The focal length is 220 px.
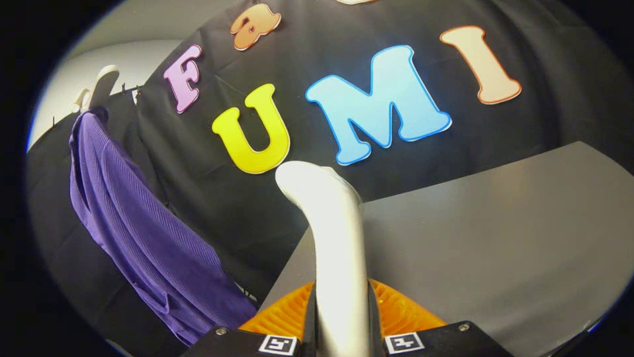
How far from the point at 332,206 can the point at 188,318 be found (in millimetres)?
319

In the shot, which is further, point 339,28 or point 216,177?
point 216,177

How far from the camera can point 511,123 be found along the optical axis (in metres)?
0.394

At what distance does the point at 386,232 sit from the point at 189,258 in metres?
0.270

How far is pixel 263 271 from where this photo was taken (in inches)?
36.27

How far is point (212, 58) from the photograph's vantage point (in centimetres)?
67.9

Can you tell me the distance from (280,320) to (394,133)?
0.572 m

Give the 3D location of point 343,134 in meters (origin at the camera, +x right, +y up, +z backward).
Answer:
(0.076, 0.149, -0.616)

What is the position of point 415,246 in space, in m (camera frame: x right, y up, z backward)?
(0.107, -0.085, -0.211)

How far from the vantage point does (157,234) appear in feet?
0.727

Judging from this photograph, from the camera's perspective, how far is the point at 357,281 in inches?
4.19

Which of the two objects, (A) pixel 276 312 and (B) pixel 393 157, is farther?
(B) pixel 393 157

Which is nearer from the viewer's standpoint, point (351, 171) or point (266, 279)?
point (351, 171)

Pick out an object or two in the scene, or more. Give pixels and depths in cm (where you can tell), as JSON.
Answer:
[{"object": "purple ribbed garment", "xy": [141, 234]}, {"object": "pale wall", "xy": [134, 61]}, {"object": "white hanger", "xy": [100, 85]}, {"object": "black cloth wall", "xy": [320, 28], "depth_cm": 52.2}, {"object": "grey table", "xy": [505, 240], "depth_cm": 14.2}, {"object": "white garment steamer", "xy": [336, 254], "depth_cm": 11.7}]

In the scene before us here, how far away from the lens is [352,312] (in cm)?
9.1

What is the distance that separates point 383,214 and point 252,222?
2.171ft

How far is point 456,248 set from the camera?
175 millimetres

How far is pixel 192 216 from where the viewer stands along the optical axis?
959 millimetres
